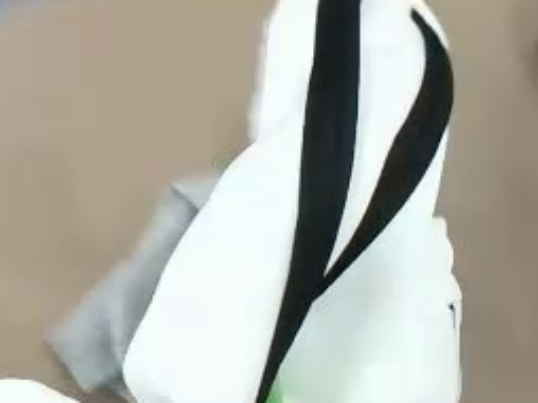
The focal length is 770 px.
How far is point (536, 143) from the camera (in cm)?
44.4
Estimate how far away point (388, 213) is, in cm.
13.0
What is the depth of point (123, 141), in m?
0.467
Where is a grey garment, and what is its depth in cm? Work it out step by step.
Position in the image: (92, 340)
Endpoints: (76, 378), (166, 189)
Span in the image = √((166 − 76)² + (378 − 189)²) = 209 px
Physical span ≈ 12.4 cm
Distance = focal length × physical span / span in the image = 770 × 12.4 / 209 = 45.7 cm
